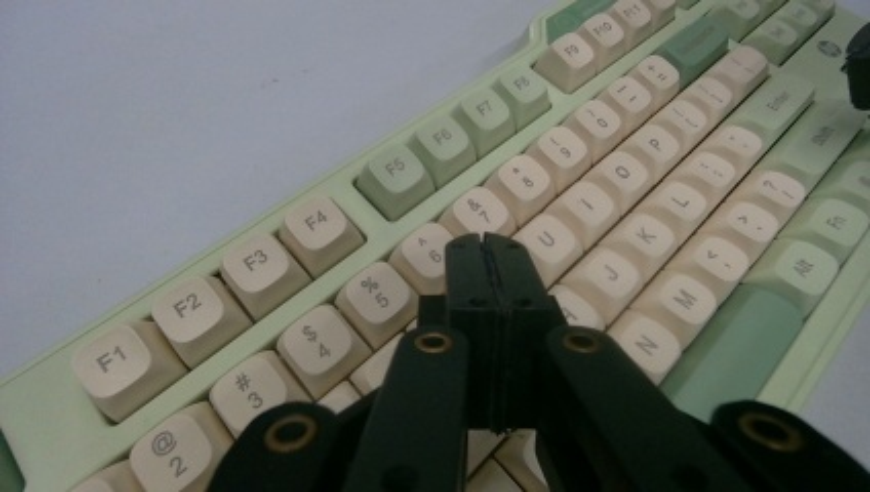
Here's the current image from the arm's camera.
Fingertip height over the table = 39 mm
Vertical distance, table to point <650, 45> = 30 mm
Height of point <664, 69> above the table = 34 mm
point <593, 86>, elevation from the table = 29 mm
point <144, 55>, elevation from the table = 0 mm
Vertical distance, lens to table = 141 mm
